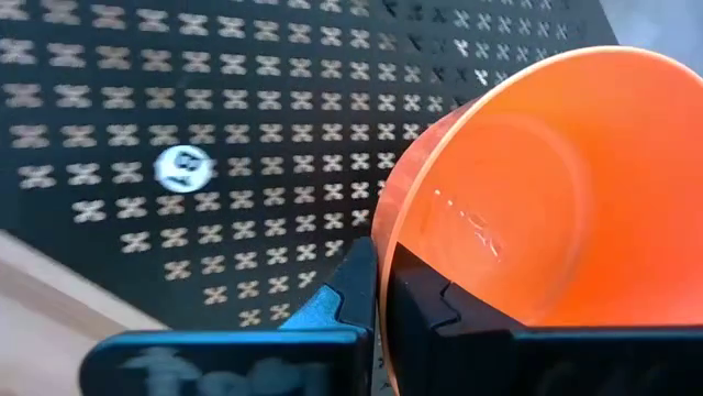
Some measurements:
(1) Distance of the spot at pixel 667,83 from the lens?
Solution: 104 mm.
(2) Distance of the spot at pixel 649,297 from the lens?
Solution: 134 mm.
(3) Distance of the orange mini bowl at pixel 549,209 from the lens?
Solution: 146 mm.
(4) Distance of the spot at pixel 354,111 from the lens?
Solution: 136 mm.
(5) Distance of the spot at pixel 247,47 from the lens?
Solution: 117 mm.
(6) Distance of the spot at pixel 176,41 from the lens?
Solution: 109 mm.
(7) Give the depth of the spot at pixel 591,108 relative to the camera.
Solution: 120 mm.
